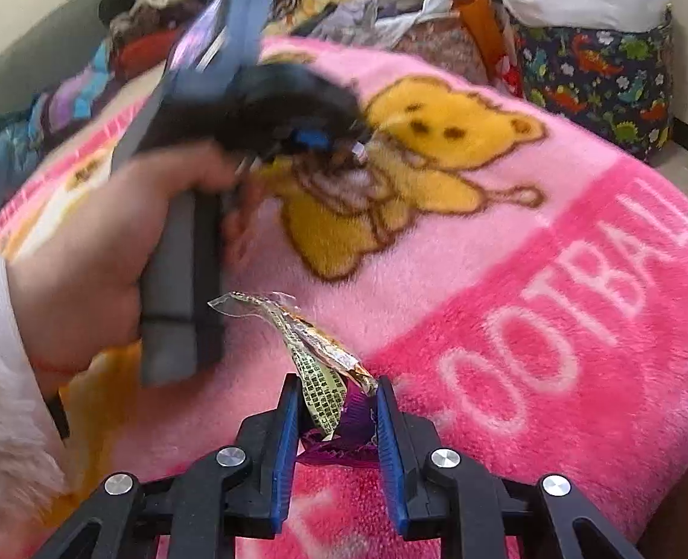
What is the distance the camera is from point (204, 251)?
157mm

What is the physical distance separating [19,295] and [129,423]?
8.9 centimetres

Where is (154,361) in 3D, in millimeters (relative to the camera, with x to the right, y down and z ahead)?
(-82, 35, 142)

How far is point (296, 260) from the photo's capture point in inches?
8.16

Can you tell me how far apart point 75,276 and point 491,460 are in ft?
0.583

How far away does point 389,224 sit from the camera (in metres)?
0.209

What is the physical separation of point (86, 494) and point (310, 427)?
0.501 ft

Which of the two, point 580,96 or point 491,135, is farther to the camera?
point 580,96

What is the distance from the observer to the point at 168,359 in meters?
0.142

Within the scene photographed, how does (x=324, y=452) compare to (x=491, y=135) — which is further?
(x=491, y=135)

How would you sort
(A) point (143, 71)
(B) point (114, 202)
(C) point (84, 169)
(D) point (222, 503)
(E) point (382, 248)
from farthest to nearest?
(A) point (143, 71) > (C) point (84, 169) > (E) point (382, 248) > (B) point (114, 202) > (D) point (222, 503)

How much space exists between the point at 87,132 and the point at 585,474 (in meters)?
1.204

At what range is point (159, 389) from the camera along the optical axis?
0.169 meters

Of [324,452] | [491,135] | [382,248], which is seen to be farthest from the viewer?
[491,135]

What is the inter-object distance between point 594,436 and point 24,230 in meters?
0.695

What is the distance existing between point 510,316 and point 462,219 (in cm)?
6.8

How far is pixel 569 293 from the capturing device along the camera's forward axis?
151 mm

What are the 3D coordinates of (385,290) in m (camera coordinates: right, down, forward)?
(0.020, 0.005, 0.180)

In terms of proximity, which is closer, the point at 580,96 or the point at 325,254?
the point at 325,254

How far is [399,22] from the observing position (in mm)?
990

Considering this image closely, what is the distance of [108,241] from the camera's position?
0.413ft

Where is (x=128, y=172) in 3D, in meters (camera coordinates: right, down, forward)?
(-0.091, -0.047, 0.133)

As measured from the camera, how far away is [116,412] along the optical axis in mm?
165
